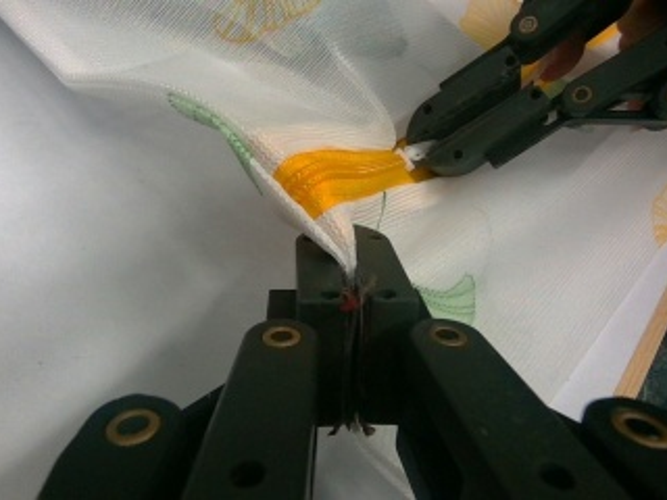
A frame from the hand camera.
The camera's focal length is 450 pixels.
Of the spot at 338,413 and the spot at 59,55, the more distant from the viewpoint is the spot at 59,55.
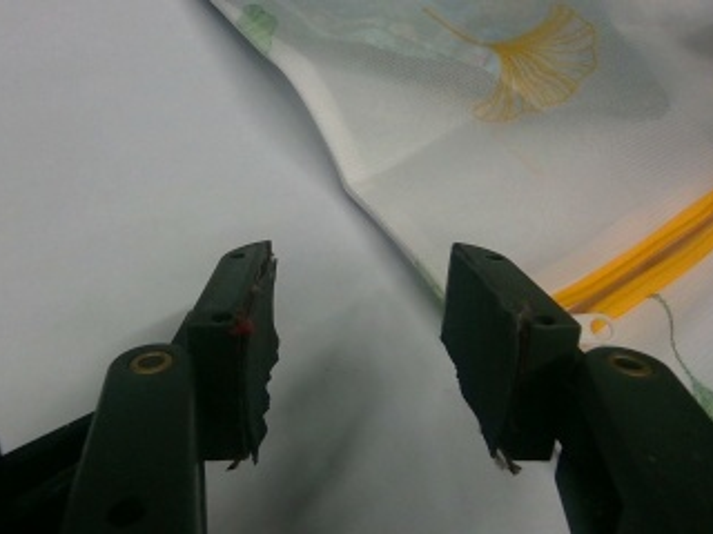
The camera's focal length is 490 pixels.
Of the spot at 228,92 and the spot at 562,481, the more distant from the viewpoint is the spot at 228,92.
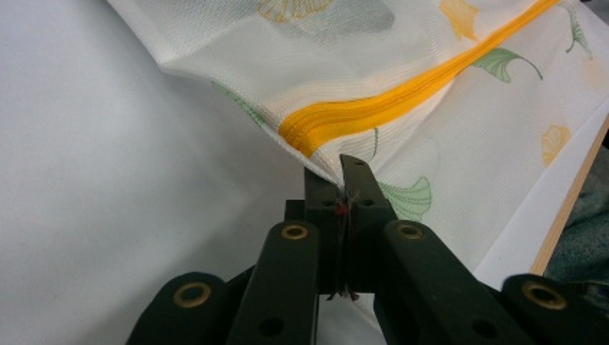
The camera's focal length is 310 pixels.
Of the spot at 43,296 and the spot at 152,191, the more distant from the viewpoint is the spot at 152,191.
